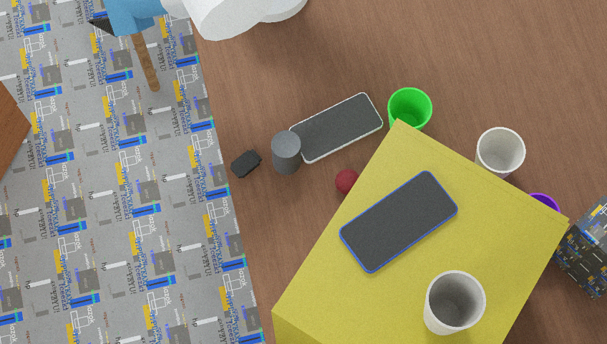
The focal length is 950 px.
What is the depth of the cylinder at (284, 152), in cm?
145.9
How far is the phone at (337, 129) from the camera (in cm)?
159.1
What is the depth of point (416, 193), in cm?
116.5
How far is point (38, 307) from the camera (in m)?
2.346
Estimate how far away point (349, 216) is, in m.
1.164
